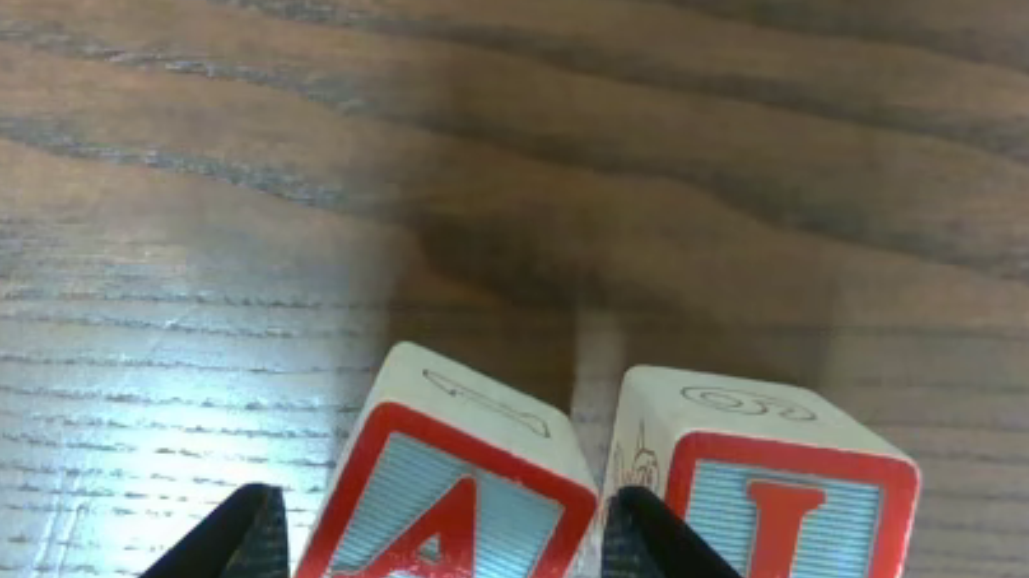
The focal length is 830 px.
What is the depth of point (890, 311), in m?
0.125
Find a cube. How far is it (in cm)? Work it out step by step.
Location: (457, 518)
Opposite edges: (340, 471), (566, 572)
Size in pixels = √((566 - 340)² + (572 - 471)²) = 248 px
Real size ≈ 2.9 cm
Depth = focal length × real size / size in pixels = 830 × 2.9 / 248 = 9.7 cm
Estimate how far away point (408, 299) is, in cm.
12.6
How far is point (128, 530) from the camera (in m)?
0.131
